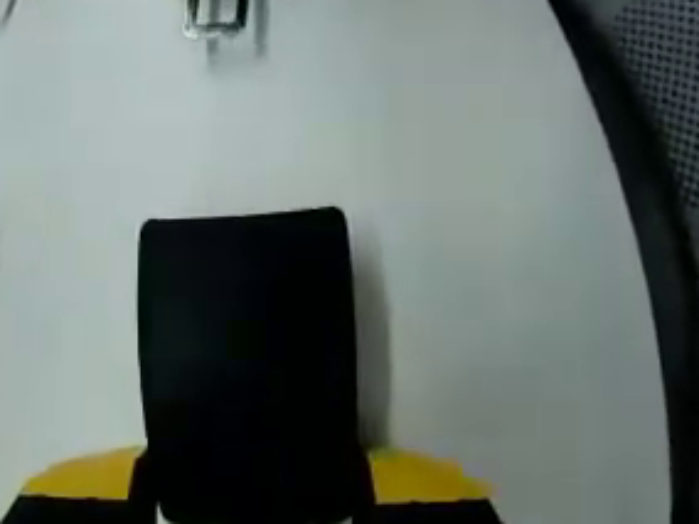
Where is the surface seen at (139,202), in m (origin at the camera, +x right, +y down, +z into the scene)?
(-0.064, -0.017, 0.150)

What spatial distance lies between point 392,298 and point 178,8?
0.131 m

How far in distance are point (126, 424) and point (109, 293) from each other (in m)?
0.039

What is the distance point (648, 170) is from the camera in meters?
0.174

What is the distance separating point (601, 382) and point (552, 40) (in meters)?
0.120

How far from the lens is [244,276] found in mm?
108

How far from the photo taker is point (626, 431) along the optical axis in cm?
13.8

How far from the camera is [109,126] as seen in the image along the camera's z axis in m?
0.157

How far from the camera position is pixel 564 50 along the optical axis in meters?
0.173

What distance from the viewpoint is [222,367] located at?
104 mm

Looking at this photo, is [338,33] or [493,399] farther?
[338,33]

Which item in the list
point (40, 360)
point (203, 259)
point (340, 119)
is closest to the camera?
point (203, 259)

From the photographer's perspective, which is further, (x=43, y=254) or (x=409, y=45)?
(x=409, y=45)

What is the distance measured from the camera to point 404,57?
0.168 metres

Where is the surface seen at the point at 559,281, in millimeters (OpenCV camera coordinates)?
(64, 7, 150)

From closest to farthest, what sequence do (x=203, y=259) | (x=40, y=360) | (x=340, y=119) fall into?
(x=203, y=259), (x=40, y=360), (x=340, y=119)

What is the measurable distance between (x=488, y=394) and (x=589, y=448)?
38 mm

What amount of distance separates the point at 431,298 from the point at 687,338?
0.332 ft

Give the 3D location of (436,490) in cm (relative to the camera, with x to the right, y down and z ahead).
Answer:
(1.7, 4.2, 8.9)

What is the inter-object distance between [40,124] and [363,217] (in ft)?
0.384

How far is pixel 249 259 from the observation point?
0.109 m

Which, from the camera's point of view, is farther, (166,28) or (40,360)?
(166,28)

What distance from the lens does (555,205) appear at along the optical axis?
156mm
